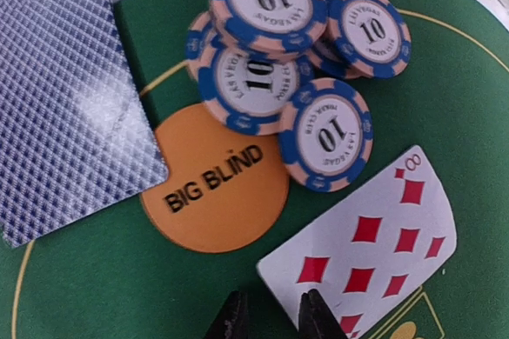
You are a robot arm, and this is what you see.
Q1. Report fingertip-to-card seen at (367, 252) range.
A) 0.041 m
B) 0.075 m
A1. A

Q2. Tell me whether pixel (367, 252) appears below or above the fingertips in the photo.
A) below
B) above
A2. B

